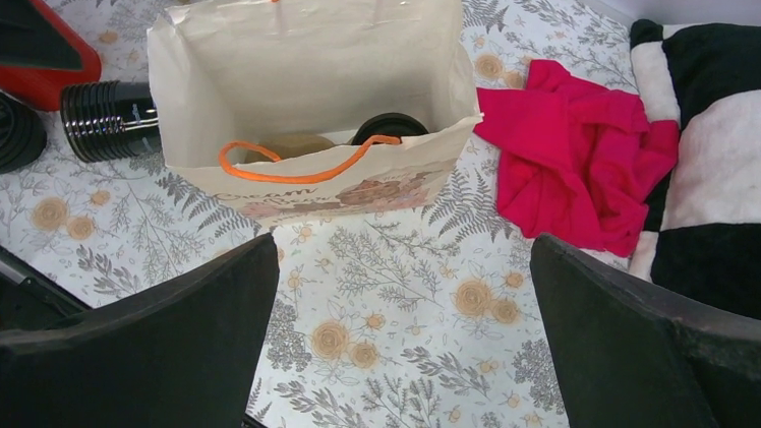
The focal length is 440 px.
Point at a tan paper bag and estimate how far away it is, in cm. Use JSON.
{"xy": [343, 54], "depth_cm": 39.2}
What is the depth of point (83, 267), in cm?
49.5
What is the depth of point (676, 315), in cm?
7.8
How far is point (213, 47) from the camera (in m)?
0.338
